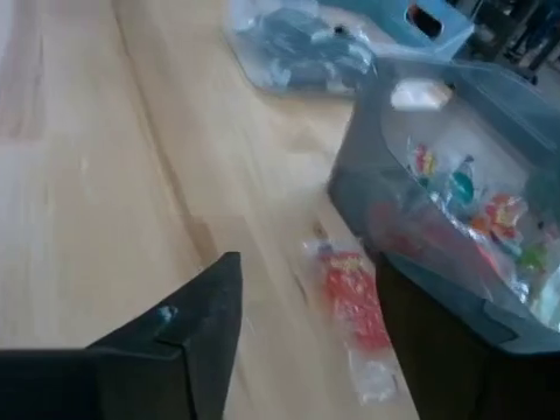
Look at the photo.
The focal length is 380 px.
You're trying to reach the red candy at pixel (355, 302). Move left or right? right
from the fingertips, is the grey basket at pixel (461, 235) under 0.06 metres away No.
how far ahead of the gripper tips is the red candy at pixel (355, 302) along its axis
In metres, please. 0.063
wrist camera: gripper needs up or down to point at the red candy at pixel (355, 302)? down
